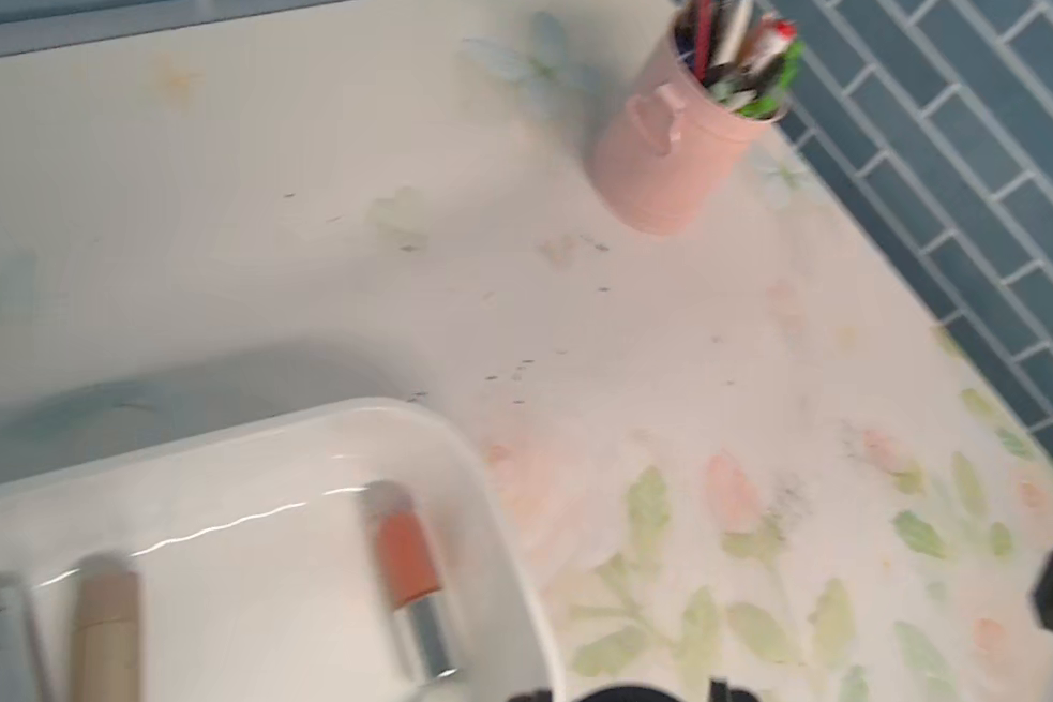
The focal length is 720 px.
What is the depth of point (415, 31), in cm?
50.6
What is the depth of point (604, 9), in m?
0.640
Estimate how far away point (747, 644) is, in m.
0.408
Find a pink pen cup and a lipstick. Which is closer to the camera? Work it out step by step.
Pink pen cup: pixel (668, 148), depth ≈ 46.4 cm
Lipstick: pixel (397, 540), depth ≈ 32.6 cm
Compare the depths: 32.6 < 46.4
Answer: lipstick
